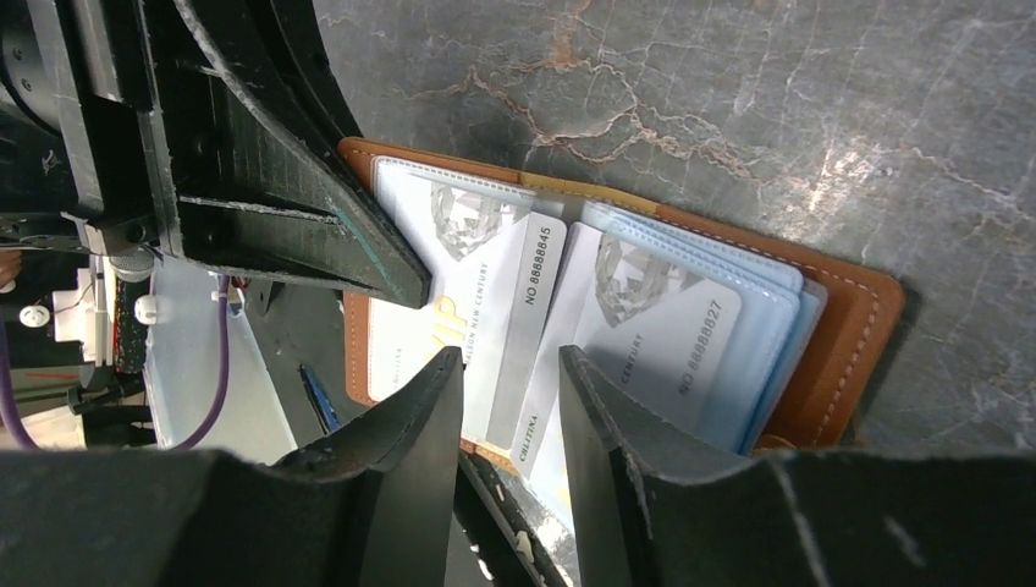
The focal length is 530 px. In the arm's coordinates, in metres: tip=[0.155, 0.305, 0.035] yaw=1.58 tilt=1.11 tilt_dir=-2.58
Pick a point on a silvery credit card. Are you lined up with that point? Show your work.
Silvery credit card: pixel (486, 243)
Where the gripper would land if lowered straight down: (534, 353)
Error right in the picture ≈ -0.011 m
Error up in the picture ≈ 0.032 m
Picture right, in the arm's axes = (cos(yaw), sin(yaw)) = (cos(1.58), sin(1.58)) = (-0.009, 1.000)
Picture up, in the arm's axes = (-sin(yaw), cos(yaw)) = (-1.000, -0.009)
Move = error right × picture right + error up × picture up = -0.011 × (-0.009, 1.000) + 0.032 × (-1.000, -0.009) = (-0.032, -0.011) m
New position = tip + move = (0.155, 0.305) + (-0.032, -0.011) = (0.123, 0.294) m
Distance to move = √((-0.032)² + (-0.011)²) = 0.034 m
Lined up (within 0.02 m)? 0.034 ≥ 0.02, so no
